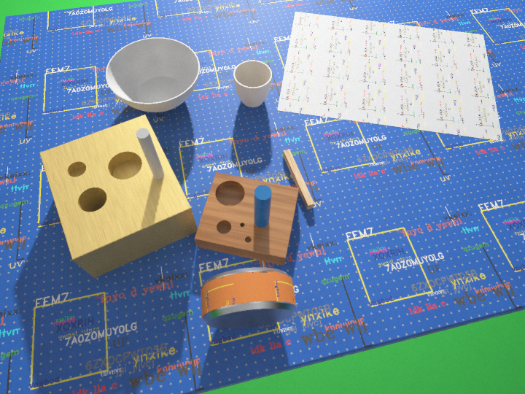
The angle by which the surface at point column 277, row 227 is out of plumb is 90°.
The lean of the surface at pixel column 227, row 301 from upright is 66°.
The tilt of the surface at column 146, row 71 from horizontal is 48°.
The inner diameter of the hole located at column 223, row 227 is 1.6 cm.
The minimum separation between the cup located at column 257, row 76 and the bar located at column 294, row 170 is 7.9 cm.
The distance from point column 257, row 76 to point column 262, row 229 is 22.4 cm.
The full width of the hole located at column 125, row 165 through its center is 3.5 cm.
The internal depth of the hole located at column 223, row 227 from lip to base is 0.9 cm.
